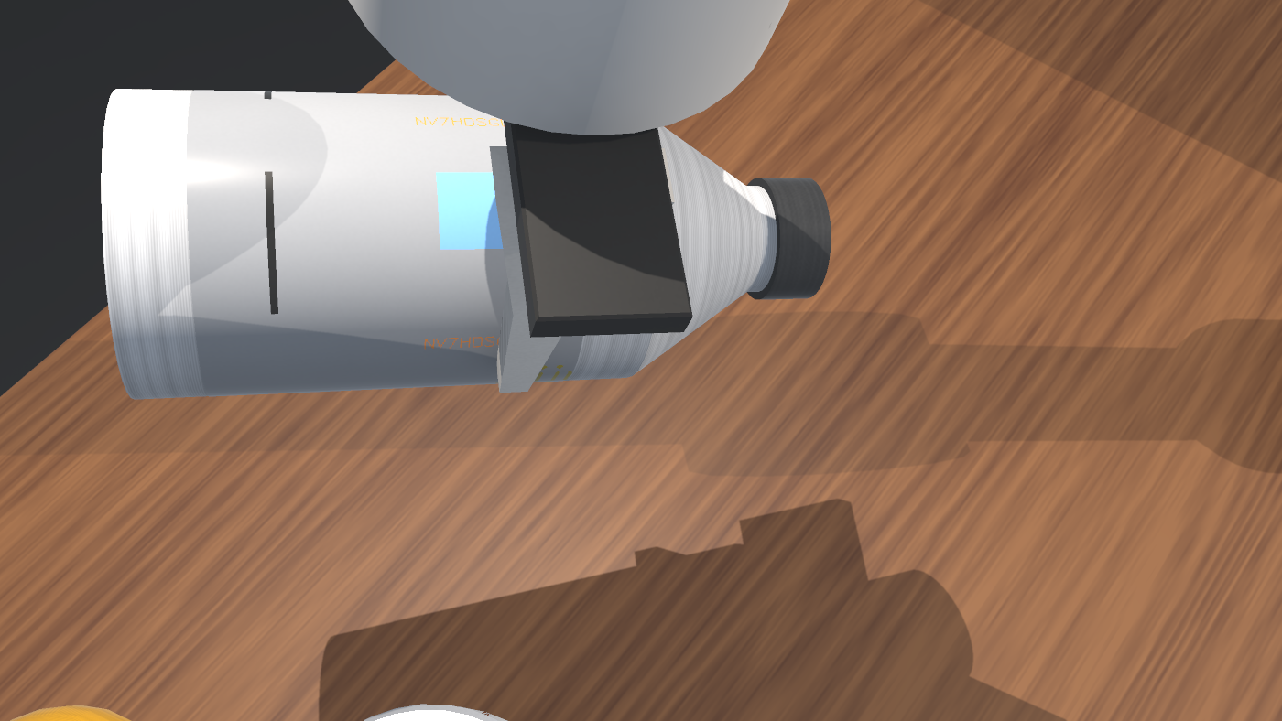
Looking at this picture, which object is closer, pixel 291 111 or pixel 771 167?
pixel 291 111

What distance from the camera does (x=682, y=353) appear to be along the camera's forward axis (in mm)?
505

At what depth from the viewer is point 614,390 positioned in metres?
0.497

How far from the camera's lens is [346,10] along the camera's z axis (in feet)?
4.882

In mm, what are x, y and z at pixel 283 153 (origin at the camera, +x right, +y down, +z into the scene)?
(-70, -41, 231)

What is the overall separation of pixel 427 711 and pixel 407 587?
14.4cm

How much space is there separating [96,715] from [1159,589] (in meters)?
0.383

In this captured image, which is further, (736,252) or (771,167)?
(771,167)

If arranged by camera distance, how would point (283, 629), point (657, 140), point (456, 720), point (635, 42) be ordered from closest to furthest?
point (635, 42) < point (657, 140) < point (456, 720) < point (283, 629)

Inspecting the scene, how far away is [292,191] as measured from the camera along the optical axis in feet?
0.752

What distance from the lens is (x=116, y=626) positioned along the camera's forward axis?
0.454m

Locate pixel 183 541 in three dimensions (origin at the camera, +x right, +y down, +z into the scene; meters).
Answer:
(-0.183, 0.072, 0.470)

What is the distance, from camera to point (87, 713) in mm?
387

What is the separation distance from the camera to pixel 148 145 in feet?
0.739

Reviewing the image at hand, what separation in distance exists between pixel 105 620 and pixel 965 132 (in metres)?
0.431

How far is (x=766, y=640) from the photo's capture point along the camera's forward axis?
17.42 inches

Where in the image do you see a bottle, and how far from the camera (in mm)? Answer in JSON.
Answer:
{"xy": [374, 244], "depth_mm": 233}

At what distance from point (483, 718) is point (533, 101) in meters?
0.202
